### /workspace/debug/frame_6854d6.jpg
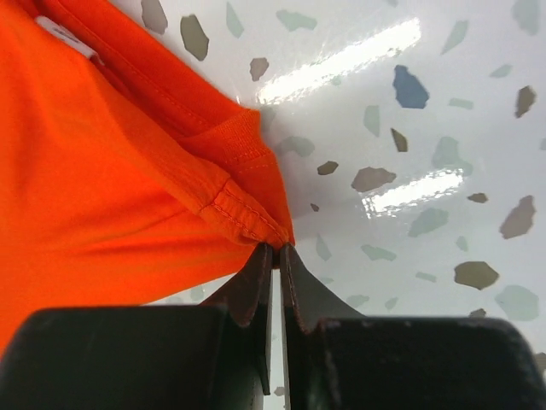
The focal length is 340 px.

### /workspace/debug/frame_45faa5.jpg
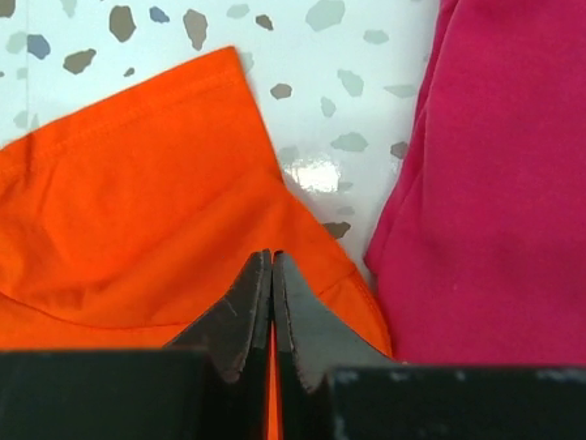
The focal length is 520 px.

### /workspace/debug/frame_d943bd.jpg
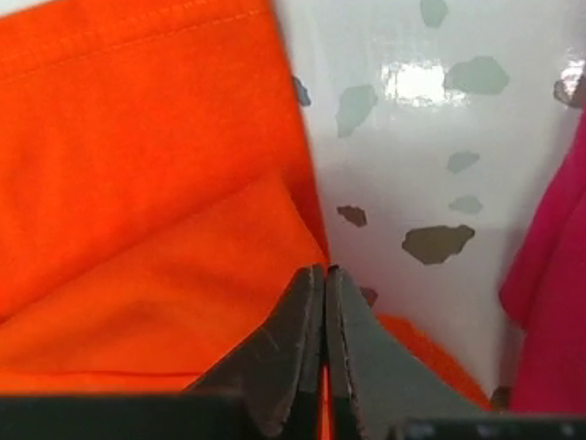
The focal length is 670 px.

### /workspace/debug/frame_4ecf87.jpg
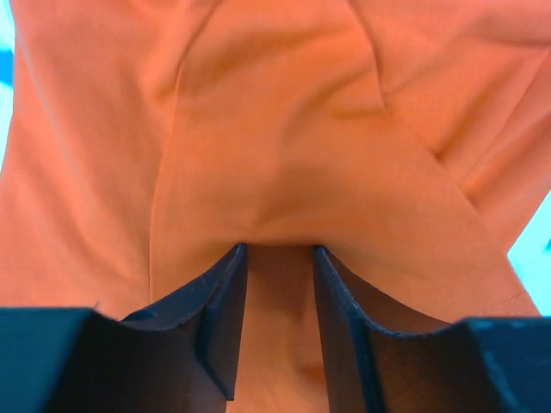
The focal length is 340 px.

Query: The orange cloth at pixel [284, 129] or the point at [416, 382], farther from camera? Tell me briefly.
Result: The orange cloth at pixel [284, 129] is more distant.
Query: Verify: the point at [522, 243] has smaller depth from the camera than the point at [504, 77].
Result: No
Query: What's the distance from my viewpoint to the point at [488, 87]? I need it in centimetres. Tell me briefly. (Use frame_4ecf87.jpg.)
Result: About 12.5 cm.
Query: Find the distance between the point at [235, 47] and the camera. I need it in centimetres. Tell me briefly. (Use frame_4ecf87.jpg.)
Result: It's 12.6 cm away.
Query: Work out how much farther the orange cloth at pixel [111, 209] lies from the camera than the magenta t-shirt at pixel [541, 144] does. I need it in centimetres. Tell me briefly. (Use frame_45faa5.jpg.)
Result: by 6.8 cm
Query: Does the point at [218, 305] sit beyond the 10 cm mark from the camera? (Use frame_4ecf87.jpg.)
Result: No
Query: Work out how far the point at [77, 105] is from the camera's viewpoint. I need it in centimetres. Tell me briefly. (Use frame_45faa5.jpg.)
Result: Looks like 26.7 cm.
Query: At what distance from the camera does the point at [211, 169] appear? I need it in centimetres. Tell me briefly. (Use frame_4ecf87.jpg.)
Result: It's roughly 13.8 cm from the lens.
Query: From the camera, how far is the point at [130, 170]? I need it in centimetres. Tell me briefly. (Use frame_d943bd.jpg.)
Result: 19.8 cm.
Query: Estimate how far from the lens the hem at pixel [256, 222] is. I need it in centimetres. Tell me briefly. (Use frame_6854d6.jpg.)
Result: 15.5 cm, roughly.
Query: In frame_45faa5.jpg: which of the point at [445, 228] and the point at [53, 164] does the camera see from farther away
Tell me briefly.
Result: the point at [53, 164]
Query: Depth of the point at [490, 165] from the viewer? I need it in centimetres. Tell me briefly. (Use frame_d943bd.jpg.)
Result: That's 17.0 cm.
